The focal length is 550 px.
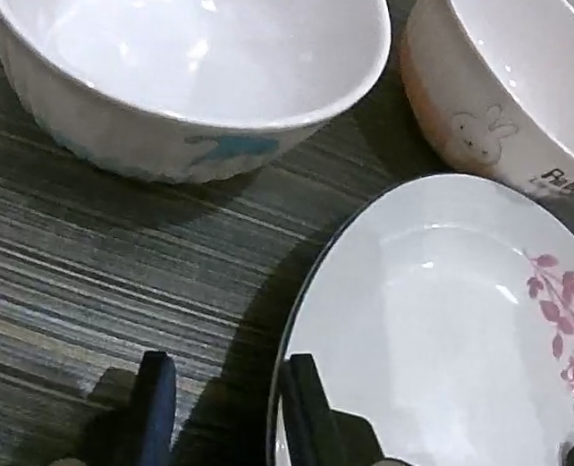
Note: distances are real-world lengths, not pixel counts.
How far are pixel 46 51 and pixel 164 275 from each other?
7.6cm

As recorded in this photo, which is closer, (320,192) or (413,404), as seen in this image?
(413,404)

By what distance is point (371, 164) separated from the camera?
8.22 inches

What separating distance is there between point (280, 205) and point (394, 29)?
0.123 meters

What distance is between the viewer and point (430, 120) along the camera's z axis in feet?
0.669

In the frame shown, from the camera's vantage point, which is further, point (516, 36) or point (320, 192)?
point (516, 36)

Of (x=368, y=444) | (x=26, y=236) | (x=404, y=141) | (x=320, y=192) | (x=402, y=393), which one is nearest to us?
(x=368, y=444)

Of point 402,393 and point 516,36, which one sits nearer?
point 402,393

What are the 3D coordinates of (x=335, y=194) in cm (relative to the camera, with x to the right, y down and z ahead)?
(1.7, -1.4, 19.5)

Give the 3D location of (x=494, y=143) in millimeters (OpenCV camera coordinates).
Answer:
(73, -30, 180)

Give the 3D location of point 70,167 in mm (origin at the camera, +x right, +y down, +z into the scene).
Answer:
(-65, -19, 155)

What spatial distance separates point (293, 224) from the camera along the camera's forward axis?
182 mm

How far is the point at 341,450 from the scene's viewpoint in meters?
0.090

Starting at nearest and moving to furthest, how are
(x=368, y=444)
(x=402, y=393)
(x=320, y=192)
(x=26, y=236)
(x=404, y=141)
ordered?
(x=368, y=444) < (x=26, y=236) < (x=402, y=393) < (x=320, y=192) < (x=404, y=141)

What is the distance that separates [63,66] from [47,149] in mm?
61

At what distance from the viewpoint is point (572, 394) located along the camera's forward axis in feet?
0.650

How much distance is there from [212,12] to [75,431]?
0.463 ft

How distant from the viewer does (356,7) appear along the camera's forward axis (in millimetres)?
157

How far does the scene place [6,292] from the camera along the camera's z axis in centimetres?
13.4

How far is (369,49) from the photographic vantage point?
15.0cm

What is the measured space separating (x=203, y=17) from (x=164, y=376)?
126 millimetres

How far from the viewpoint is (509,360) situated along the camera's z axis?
0.624 feet

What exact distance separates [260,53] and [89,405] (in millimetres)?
123
